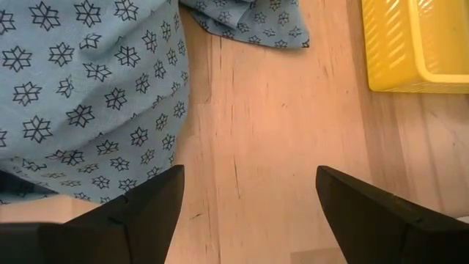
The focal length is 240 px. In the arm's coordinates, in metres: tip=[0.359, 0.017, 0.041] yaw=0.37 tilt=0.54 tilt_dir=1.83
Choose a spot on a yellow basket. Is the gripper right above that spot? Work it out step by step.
Yellow basket: at (415, 28)
Where the gripper would land: (242, 174)
Error right in the picture ~ 0.087 m
Error up in the picture ~ 0.075 m
Picture right, in the arm's axes = (cos(yaw), sin(yaw)) = (cos(0.37), sin(0.37)) = (0.932, 0.362)
Picture up, in the arm's axes = (-sin(yaw), cos(yaw)) = (-0.362, 0.932)
Move = error right * picture right + error up * picture up = 0.087 * (0.932, 0.362) + 0.075 * (-0.362, 0.932) = (0.054, 0.101) m
Goal = tip + move = (0.359, 0.017) + (0.054, 0.101) = (0.413, 0.118) m
Length of the move = sqrt(0.054**2 + 0.101**2) = 0.115 m
Lined up (within 0.02 m)? 0.115 >= 0.02, so no
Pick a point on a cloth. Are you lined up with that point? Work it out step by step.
Cloth: at (95, 69)
Where the gripper would land: (242, 174)
Error right in the picture ~ -0.066 m
Error up in the picture ~ 0.040 m
Picture right, in the arm's axes = (cos(yaw), sin(yaw)) = (cos(0.37), sin(0.37)) = (0.932, 0.362)
Picture up, in the arm's axes = (-sin(yaw), cos(yaw)) = (-0.362, 0.932)
Move = error right * picture right + error up * picture up = -0.066 * (0.932, 0.362) + 0.040 * (-0.362, 0.932) = (-0.076, 0.013) m
Goal = tip + move = (0.359, 0.017) + (-0.076, 0.013) = (0.283, 0.030) m
Length of the move = sqrt((-0.076)**2 + 0.013**2) = 0.077 m
Lined up (within 0.02 m)? 0.077 >= 0.02, so no
